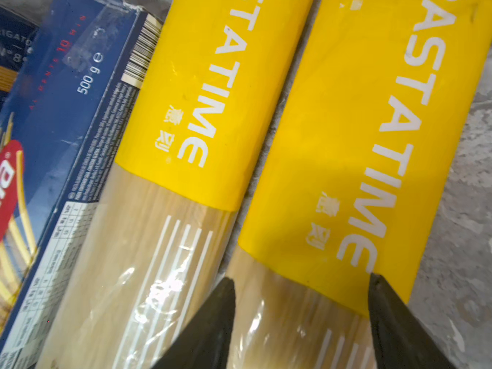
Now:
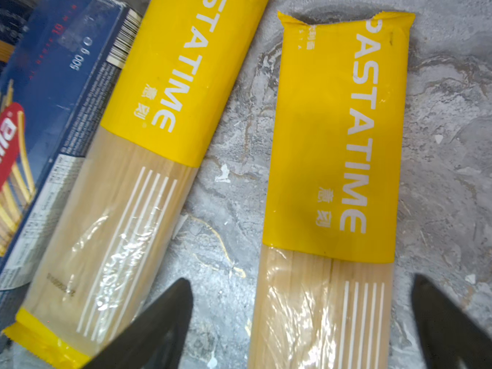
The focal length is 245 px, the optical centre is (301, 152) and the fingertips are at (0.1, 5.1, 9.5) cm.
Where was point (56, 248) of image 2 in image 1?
[65, 321]
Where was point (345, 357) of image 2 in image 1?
out of view
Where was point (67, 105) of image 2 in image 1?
[74, 139]
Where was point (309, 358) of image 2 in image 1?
out of view
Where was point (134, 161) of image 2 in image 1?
[156, 208]
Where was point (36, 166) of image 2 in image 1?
[37, 220]
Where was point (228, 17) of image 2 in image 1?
[270, 9]
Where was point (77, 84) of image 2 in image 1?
[86, 112]
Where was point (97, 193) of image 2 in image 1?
[111, 253]
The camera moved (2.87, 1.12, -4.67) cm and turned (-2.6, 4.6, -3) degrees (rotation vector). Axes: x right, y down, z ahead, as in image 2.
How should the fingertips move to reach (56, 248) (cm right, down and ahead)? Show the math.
Match in image 1: (65, 321)
Lens distortion: small
With the camera's turn undone = (65, 321) rotated by (2.6, -4.6, 3) degrees = (23, 305)
Shift in y = 305 - 248 = 57 px
Pixels from centre = 305 - 152 = 153 px
Depth = (focal length × move down - pixels from centre × move ahead) / shift = (245 × 1.12 - 153 × (-4.67)) / 57 = (274.4 - (-714.51)) / 57 = 988.91 / 57 = 17.3 cm
Right of the camera ≈ -17.3 cm
Down from the camera ≈ 6.4 cm
Offset = (right, down, depth) - fingertips = (-17.3, 6.4, 17.3) - (0.1, 5.1, 9.5) = (-17.4, 1.3, 7.8) cm
Between the fingers? no
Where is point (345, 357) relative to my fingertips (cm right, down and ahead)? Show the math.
Match in image 1: out of view, so can't triangulate
Depth by eye ≈ 14.7 cm
Right of the camera ≈ 2.6 cm
Down from the camera ≈ 11.5 cm
Offset = (right, down, depth) - fingertips = (2.6, 11.5, 14.7) - (0.1, 5.1, 9.5) = (2.5, 6.4, 5.2) cm
Between the fingers? no
